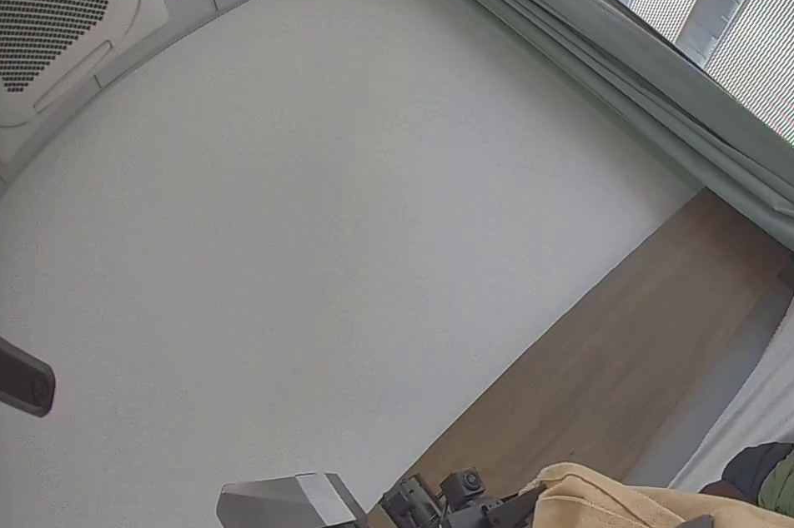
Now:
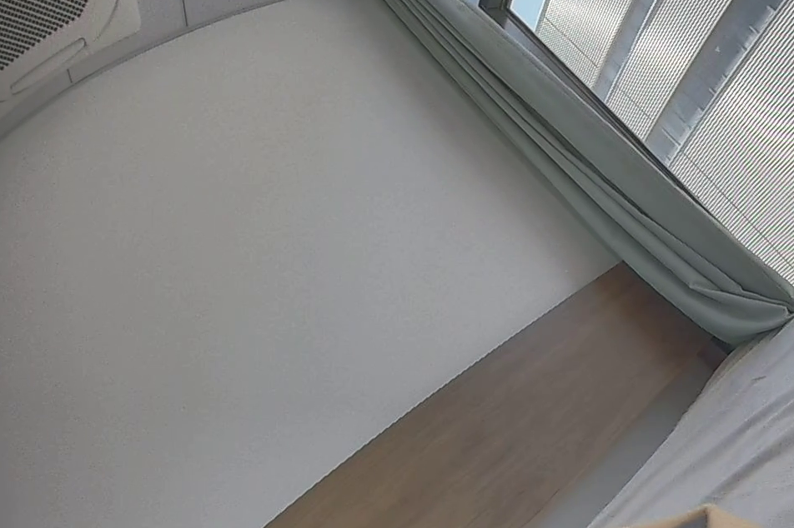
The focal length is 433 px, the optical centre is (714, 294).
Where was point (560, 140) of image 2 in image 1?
[636, 78]
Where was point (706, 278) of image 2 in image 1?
[789, 200]
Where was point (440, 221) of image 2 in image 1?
[527, 165]
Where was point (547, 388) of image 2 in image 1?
[655, 309]
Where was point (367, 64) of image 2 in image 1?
[418, 22]
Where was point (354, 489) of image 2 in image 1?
[492, 421]
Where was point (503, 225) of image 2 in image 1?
[586, 164]
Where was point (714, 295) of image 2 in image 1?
out of view
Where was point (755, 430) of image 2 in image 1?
out of view
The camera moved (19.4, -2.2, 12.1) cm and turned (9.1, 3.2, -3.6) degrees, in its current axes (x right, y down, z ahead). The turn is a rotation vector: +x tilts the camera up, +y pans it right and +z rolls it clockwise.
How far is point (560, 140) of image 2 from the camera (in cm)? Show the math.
Same point in image 1: (636, 78)
Lens distortion: too large to triangulate
Depth ≈ 128.9 cm
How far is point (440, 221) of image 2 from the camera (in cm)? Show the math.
Same point in image 1: (527, 165)
Lens distortion: too large to triangulate
Depth ≈ 119.6 cm
